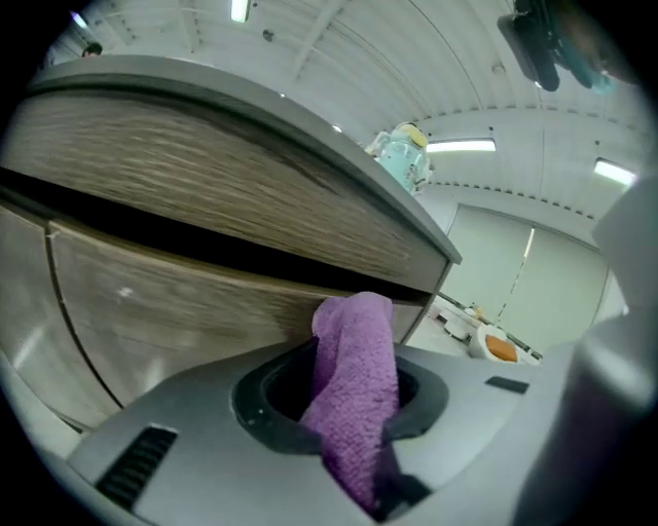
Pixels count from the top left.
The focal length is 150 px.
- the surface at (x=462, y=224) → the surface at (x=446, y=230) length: 0.38 meters
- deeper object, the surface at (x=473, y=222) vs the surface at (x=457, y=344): The surface at (x=473, y=222)
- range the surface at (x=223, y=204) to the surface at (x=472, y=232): 4.02 meters
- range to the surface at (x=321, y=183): 0.07 meters
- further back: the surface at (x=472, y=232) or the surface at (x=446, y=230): The surface at (x=446, y=230)
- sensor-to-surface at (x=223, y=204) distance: 0.06 meters
